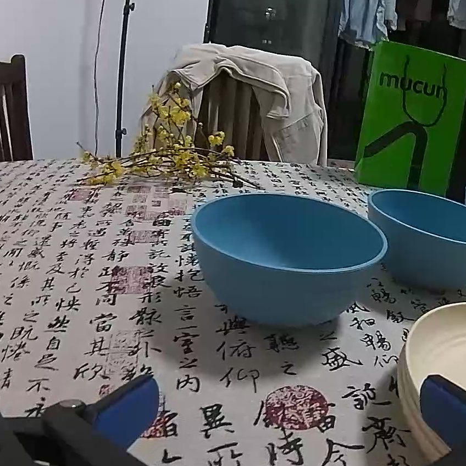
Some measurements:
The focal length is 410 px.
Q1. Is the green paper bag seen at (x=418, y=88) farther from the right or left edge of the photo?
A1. left

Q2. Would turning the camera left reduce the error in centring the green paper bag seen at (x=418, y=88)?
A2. no

